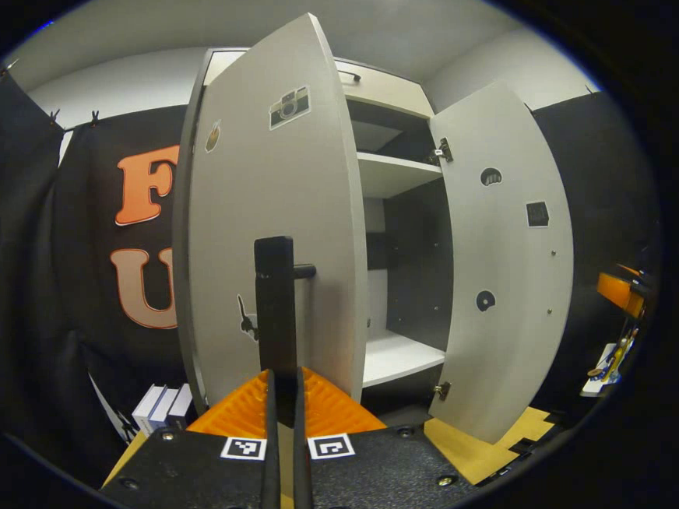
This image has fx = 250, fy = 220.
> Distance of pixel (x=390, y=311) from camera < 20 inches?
yep
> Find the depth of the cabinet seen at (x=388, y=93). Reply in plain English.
About 6.0 inches from the camera.
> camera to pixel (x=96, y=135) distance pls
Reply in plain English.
6.7 inches from the camera.
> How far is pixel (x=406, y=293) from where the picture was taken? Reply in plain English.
Maybe 9.0 inches.
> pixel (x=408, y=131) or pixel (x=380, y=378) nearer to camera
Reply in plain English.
It's pixel (x=380, y=378).
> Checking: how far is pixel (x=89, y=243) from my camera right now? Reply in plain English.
Close to 7.1 inches.
